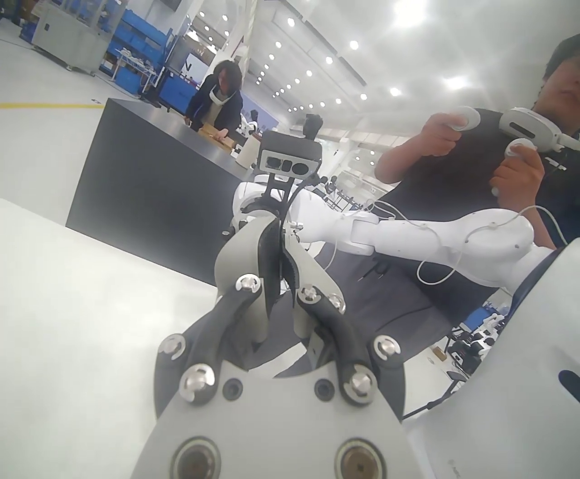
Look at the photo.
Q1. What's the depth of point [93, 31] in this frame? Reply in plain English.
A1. Measured from the camera, point [93, 31] is 3.28 m away.

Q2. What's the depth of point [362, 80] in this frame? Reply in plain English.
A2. Measured from the camera, point [362, 80] is 5.09 m away.

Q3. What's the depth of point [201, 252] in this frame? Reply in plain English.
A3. Measured from the camera, point [201, 252] is 0.86 m away.

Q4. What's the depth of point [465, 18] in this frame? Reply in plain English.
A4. Measured from the camera, point [465, 18] is 2.83 m away.

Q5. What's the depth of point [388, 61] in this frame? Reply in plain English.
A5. Measured from the camera, point [388, 61] is 4.29 m away.

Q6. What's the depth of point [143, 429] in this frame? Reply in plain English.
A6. Measured from the camera, point [143, 429] is 0.29 m away.

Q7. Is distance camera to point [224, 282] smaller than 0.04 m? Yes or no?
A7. no

